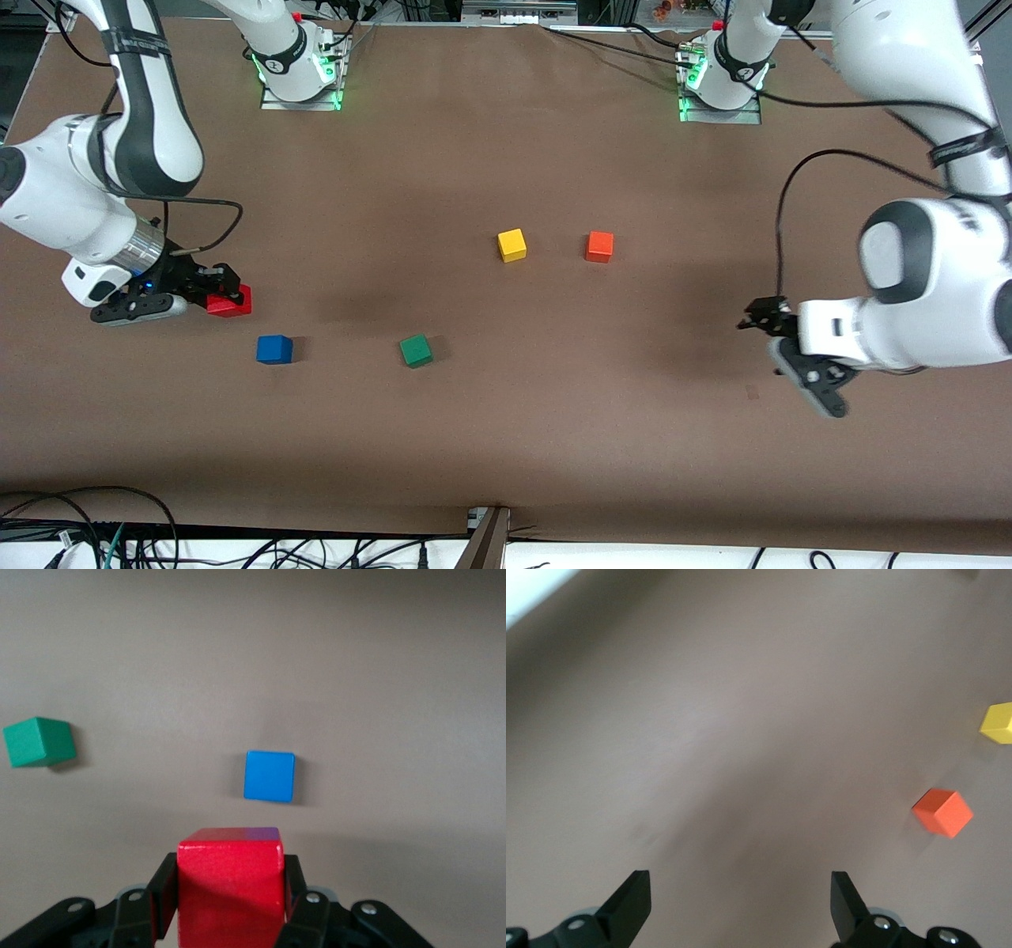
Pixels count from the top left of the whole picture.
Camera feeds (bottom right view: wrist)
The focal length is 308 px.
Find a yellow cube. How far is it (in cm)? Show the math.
Location: (998, 723)
Edges: (995, 705), (995, 741)
Size in the image = 741 - 705 = 36 px
True size ≈ 6.0 cm
Depth = focal length · true size / size in the image = 308 · 6.0 / 36 = 51.3 cm
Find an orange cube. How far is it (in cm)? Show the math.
Location: (942, 813)
Edges: (926, 829), (960, 795)
Size in the image = √((960 - 926)² + (829 - 795)²) = 48 px
True size ≈ 7.4 cm
Depth = focal length · true size / size in the image = 308 · 7.4 / 48 = 47.5 cm
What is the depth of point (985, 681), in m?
0.511
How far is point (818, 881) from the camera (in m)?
0.446
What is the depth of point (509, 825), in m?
0.361
